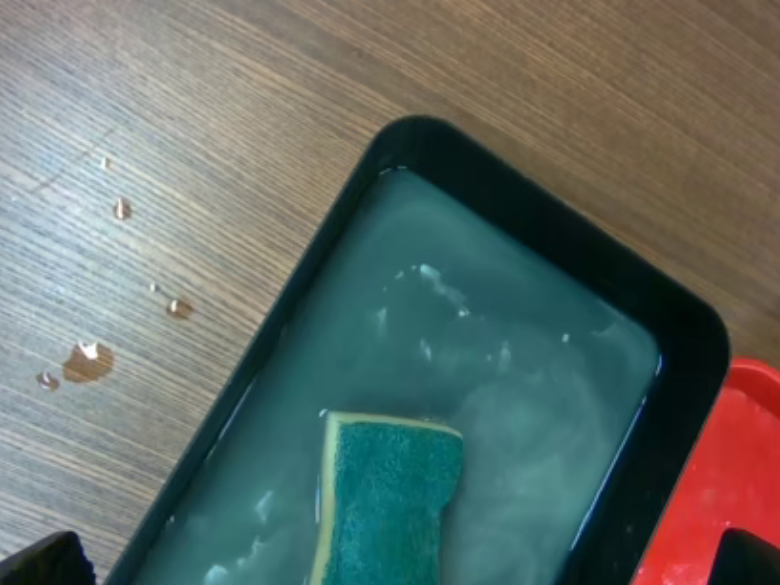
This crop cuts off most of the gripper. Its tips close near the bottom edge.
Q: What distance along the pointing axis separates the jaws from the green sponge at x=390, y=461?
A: 13.2 cm
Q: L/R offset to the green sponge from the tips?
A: 0.4 cm to the left
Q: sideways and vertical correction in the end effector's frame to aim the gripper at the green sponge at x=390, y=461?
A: 0.4 cm to the left / 7.9 cm down
